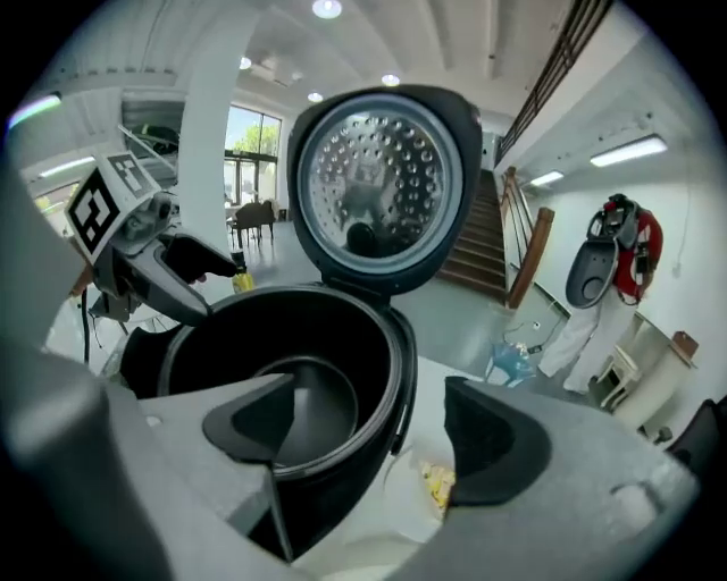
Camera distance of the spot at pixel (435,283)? Approximately 219.6 cm
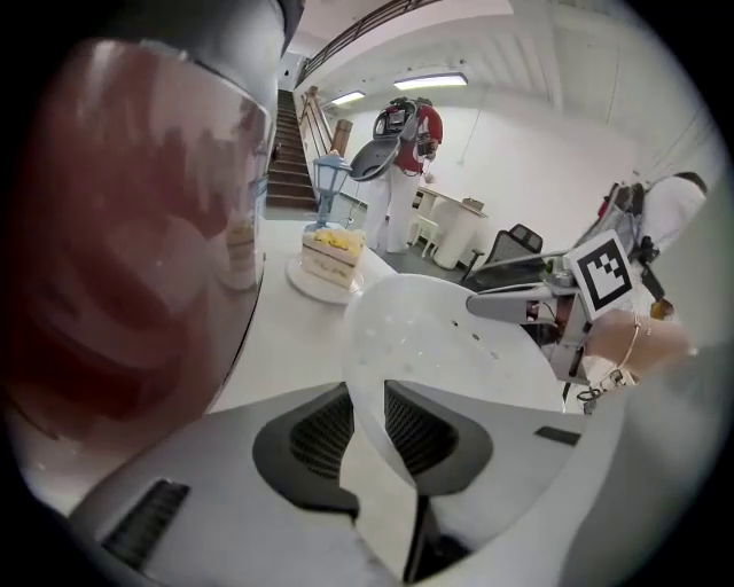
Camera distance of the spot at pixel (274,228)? Approximately 35.9 cm
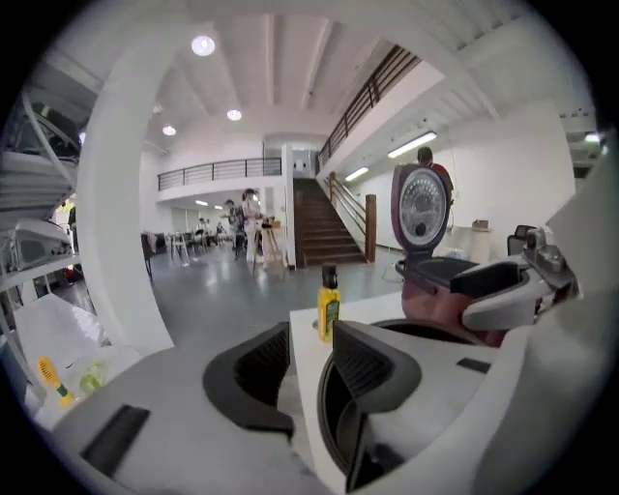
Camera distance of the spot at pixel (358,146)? Approximately 259.0 cm
